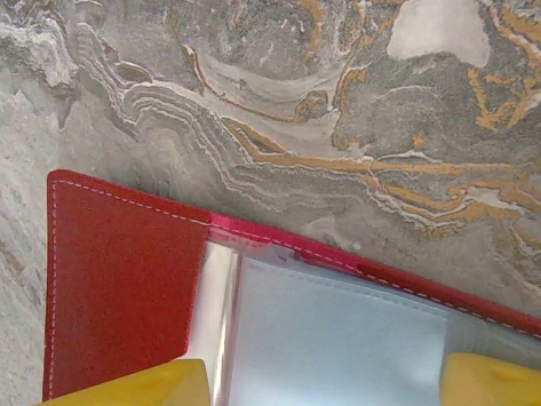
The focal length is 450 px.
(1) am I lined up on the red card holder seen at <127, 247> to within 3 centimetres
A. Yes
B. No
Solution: B
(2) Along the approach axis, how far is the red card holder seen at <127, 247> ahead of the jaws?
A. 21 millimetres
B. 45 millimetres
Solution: B
